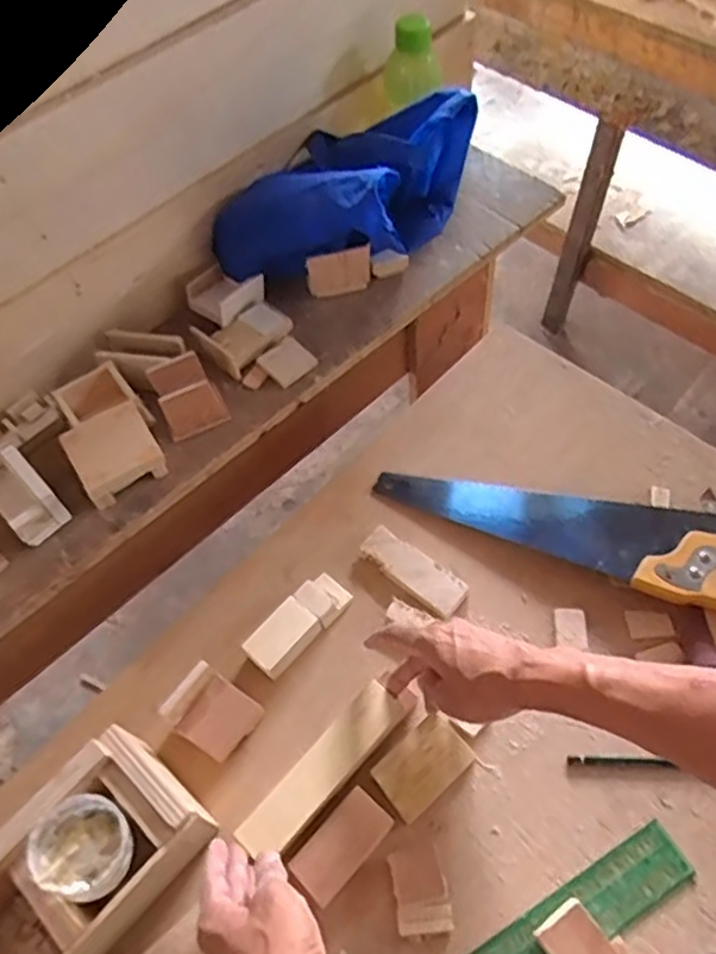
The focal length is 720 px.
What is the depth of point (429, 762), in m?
0.599
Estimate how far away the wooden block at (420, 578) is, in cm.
69.7
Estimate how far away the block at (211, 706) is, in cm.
62.3
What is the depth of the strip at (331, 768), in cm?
58.9
